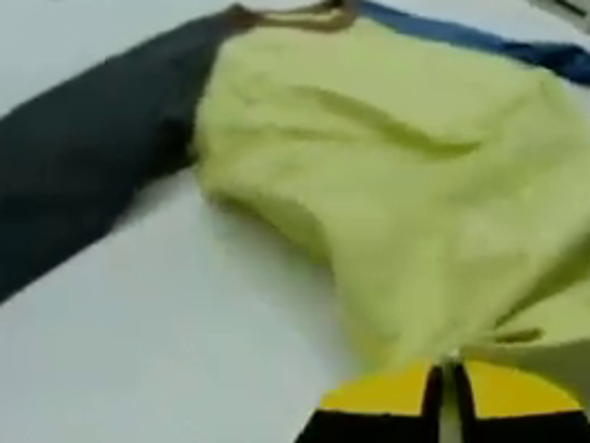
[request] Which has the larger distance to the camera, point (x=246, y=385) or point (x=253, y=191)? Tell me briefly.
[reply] Point (x=253, y=191) is deeper.
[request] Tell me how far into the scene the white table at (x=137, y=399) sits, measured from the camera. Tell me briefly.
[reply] 165 millimeters.
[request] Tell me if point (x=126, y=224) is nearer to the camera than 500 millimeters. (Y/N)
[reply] Y
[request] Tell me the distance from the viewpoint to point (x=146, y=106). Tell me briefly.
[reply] It's roughly 284 millimeters from the lens.
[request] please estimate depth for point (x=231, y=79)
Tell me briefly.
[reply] Roughly 299 millimeters.
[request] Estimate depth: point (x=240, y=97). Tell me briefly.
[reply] 284 millimeters or so.
